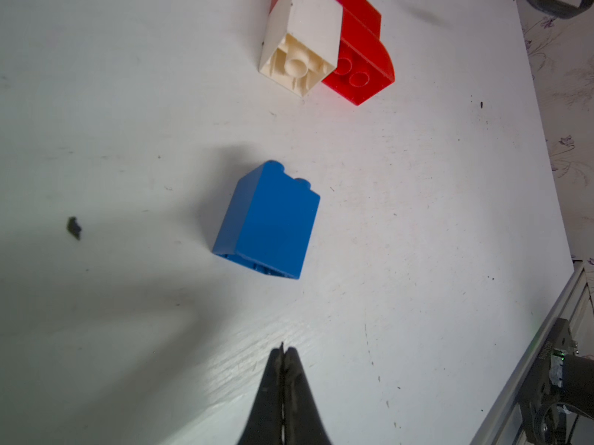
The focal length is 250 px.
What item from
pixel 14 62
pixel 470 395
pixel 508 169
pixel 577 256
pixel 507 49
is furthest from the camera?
pixel 577 256

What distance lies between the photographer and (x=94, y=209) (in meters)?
0.094

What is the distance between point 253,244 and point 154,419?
79 millimetres

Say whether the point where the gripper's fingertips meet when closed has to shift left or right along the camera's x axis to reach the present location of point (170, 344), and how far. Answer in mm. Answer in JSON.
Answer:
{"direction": "left", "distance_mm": 50}

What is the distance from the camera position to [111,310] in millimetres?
95

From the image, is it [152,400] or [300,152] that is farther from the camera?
[300,152]

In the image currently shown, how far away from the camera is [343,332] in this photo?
0.523 feet

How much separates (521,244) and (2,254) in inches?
19.14

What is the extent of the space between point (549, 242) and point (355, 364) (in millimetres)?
462

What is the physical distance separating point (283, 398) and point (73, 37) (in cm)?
14.7

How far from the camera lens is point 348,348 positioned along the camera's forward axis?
16.1 centimetres

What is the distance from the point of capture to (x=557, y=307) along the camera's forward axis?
0.415 meters

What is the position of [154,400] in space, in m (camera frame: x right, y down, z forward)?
(-0.059, 0.069, 0.101)

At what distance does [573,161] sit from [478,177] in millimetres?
409

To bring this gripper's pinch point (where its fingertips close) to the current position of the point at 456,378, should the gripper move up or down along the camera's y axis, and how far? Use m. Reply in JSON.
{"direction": "down", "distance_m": 0.080}

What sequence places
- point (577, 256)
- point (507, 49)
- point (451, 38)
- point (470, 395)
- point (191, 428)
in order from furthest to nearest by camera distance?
point (577, 256), point (507, 49), point (451, 38), point (470, 395), point (191, 428)

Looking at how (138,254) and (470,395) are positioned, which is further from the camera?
(470,395)

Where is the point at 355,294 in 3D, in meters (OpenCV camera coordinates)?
(0.039, 0.045, 0.169)

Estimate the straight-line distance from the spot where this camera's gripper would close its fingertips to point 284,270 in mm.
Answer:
32

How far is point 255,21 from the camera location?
144mm

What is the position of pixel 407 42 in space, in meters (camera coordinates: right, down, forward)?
(0.104, -0.160, 0.239)

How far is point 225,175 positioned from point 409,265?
16.0cm

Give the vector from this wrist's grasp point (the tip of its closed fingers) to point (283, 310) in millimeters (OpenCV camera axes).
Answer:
(-3, -4, 42)

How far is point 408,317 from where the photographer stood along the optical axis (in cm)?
19.8

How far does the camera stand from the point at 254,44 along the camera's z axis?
14.2 cm

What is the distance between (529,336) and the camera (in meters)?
0.336
